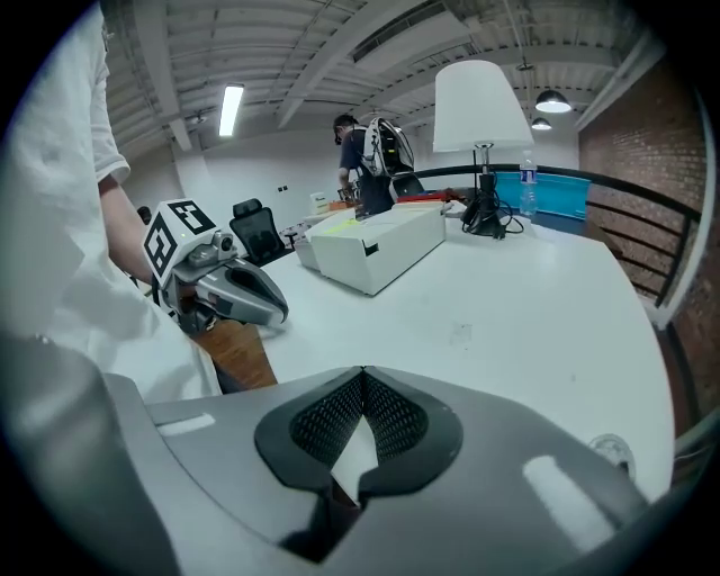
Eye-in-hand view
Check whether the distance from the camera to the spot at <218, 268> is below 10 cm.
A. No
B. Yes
A
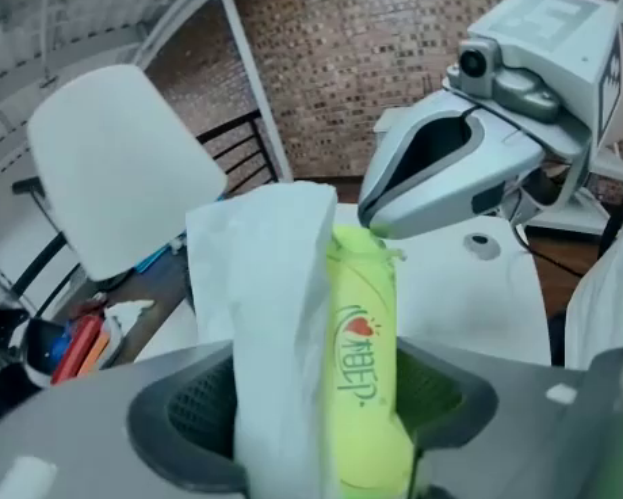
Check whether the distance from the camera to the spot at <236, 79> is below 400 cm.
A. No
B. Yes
B
